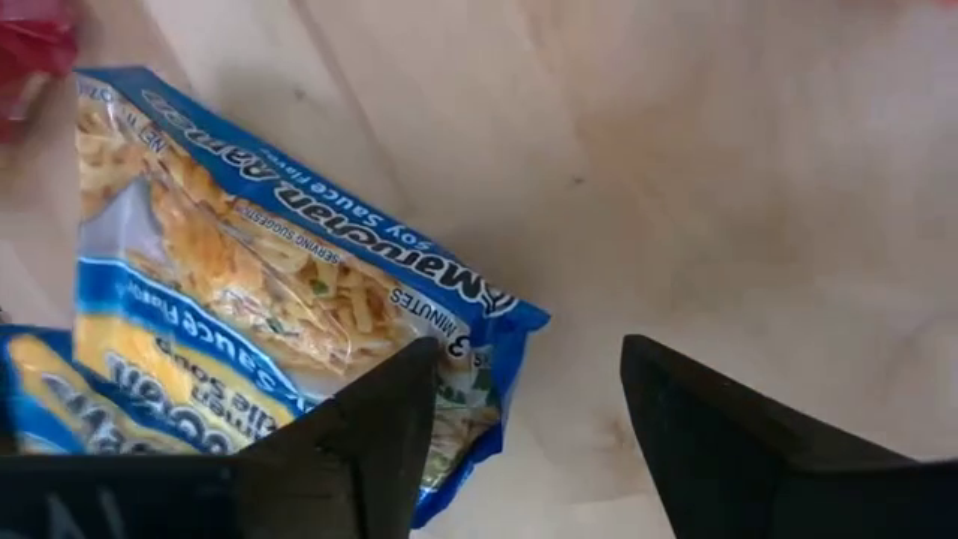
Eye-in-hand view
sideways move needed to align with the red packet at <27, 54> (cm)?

left: 14 cm

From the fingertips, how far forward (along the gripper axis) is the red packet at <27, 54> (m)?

0.05 m

